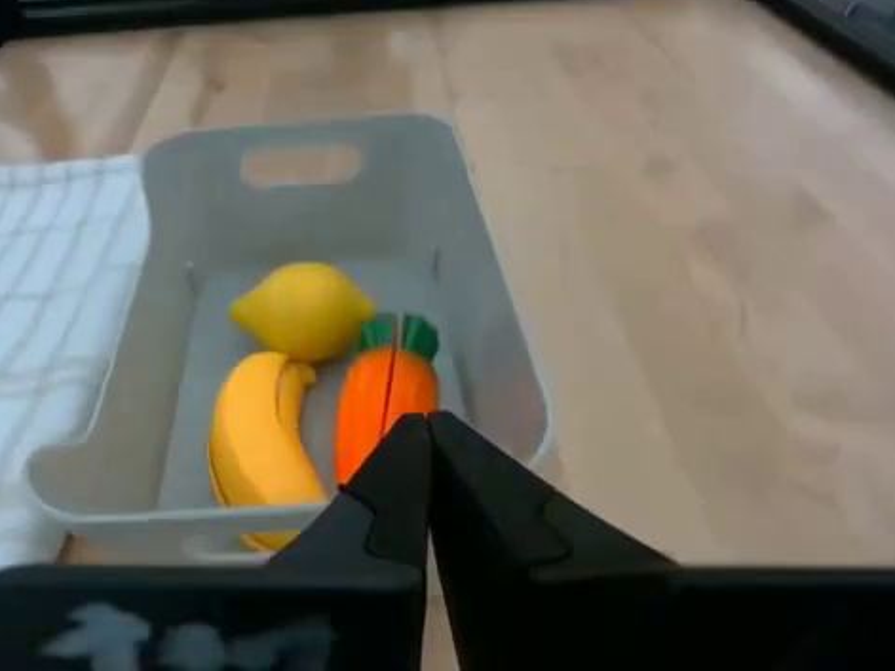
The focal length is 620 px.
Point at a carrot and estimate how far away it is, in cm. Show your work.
Pixel: (388, 392)
Opposite edges: (341, 397), (436, 403)
Size in pixels = √((436 - 341)² + (403 - 397)²) = 95 px
Real size ≈ 3.3 cm
Depth = focal length · real size / size in pixels = 620 · 3.3 / 95 = 21.5 cm
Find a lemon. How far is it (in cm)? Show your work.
Pixel: (304, 310)
Opposite edges: (269, 276), (343, 350)
Size in pixels = √((343 - 269)² + (350 - 276)²) = 105 px
Real size ≈ 4.1 cm
Depth = focal length · real size / size in pixels = 620 · 4.1 / 105 = 24.2 cm
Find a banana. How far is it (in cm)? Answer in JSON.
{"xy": [261, 470], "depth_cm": 18.9}
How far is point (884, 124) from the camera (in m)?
0.388
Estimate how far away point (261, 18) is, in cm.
58.2
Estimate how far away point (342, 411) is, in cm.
20.9
